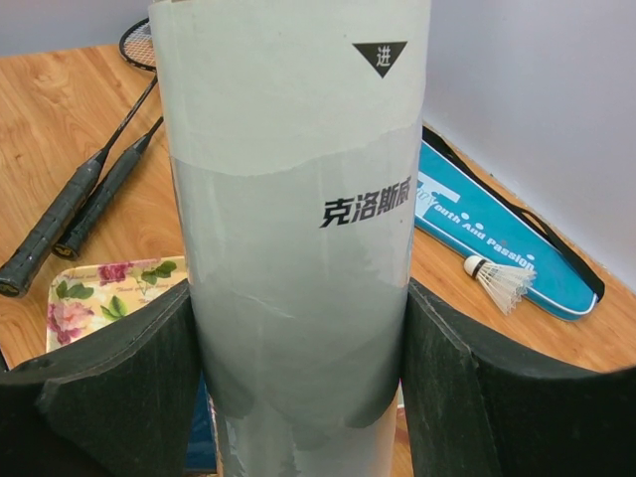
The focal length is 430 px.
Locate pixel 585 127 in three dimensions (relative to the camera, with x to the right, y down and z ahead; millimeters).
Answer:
(383, -159, 623)

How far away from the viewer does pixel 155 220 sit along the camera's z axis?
0.488 metres

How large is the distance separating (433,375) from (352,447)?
1.47 inches

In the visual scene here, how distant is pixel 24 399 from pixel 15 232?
1.550 ft

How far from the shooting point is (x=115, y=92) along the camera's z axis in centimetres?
61.3

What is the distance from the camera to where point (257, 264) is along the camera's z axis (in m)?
0.088

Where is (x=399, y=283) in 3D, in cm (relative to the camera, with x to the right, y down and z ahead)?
(2.0, 1.1, 10.7)

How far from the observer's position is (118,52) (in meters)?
0.676

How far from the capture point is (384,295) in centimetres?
10.1

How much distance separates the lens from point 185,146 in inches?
3.28

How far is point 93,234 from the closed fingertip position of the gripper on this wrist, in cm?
38.4

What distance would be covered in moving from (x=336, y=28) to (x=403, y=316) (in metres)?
0.079

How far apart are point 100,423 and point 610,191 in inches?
28.77

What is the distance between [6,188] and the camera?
459 millimetres

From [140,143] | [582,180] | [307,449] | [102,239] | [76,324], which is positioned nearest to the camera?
[307,449]

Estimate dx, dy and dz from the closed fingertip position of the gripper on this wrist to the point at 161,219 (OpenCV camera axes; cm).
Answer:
(-17.1, -4.0, 34.3)

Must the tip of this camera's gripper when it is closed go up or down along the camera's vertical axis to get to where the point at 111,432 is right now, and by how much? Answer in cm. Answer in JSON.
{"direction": "down", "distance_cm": 1.7}

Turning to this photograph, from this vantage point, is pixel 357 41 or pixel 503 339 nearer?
pixel 357 41

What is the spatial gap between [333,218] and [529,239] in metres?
0.610

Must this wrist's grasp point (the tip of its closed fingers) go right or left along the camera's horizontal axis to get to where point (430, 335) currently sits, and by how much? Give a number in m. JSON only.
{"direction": "right", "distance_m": 0.039}

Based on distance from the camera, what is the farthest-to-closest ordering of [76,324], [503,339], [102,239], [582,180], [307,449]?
[582,180] → [102,239] → [76,324] → [307,449] → [503,339]

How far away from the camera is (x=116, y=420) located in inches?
2.93

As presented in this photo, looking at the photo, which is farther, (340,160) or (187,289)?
(187,289)

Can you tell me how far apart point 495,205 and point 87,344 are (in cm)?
65.4

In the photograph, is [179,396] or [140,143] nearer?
[179,396]

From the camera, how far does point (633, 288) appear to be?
0.643 metres

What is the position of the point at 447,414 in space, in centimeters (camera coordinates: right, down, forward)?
(2.7, 3.7, 9.0)
